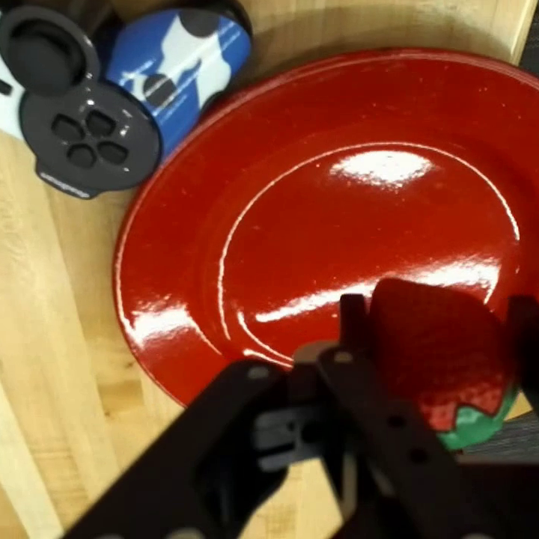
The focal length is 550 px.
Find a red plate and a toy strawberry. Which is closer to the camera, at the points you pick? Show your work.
Red plate: at (340, 216), depth ~ 26.9 cm
Toy strawberry: at (442, 348), depth ~ 14.5 cm
Comparison: 14.5 < 26.9
Answer: toy strawberry
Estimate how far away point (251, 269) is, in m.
0.28
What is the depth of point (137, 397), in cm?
33.9
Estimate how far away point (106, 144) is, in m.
0.19
